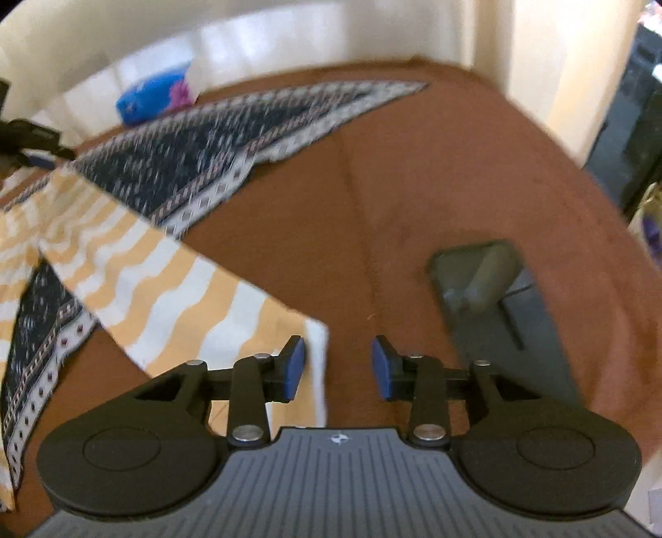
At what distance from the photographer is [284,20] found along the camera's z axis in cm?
39.1

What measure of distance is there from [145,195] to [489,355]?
381 mm

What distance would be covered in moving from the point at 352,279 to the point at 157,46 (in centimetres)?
52.0

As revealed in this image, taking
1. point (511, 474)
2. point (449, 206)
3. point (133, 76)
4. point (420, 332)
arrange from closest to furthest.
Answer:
1. point (511, 474)
2. point (420, 332)
3. point (449, 206)
4. point (133, 76)

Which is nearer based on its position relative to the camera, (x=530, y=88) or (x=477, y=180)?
(x=477, y=180)

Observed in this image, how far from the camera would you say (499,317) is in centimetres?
19.1

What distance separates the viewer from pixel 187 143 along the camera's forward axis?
363 millimetres

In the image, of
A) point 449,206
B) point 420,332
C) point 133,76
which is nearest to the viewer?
point 420,332

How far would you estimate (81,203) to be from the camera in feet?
1.067

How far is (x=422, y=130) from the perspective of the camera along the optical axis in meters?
0.326

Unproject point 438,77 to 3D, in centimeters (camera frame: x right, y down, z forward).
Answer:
(16.6, -31.9, 42.5)

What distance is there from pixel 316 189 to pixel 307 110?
0.167 m

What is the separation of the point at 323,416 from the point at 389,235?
14.5 cm

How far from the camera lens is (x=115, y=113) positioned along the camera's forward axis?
0.420 metres

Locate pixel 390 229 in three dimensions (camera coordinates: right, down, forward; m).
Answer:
(0.042, -0.031, 0.245)

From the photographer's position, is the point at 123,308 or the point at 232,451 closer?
the point at 232,451

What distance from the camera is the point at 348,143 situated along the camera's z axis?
31.8cm

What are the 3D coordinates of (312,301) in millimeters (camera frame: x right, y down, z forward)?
(-18, 23, 215)

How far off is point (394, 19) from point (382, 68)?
0.356 ft

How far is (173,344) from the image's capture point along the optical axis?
19.7 centimetres

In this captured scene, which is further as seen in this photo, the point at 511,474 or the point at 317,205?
the point at 317,205

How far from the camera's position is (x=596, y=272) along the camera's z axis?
0.666 feet

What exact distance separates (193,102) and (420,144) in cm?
36.9
